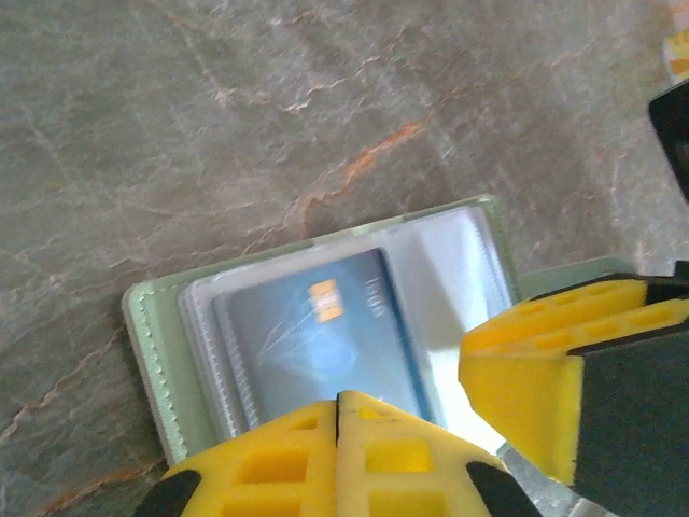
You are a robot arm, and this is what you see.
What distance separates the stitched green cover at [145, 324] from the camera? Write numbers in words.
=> ten centimetres
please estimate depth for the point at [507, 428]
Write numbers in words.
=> twelve centimetres
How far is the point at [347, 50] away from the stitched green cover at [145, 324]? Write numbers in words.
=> thirteen centimetres
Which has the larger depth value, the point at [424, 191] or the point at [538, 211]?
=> the point at [538, 211]
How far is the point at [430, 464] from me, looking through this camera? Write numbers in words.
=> seven centimetres
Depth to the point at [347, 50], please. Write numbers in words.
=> seventeen centimetres
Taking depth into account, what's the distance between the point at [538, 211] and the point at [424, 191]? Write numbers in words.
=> nine centimetres
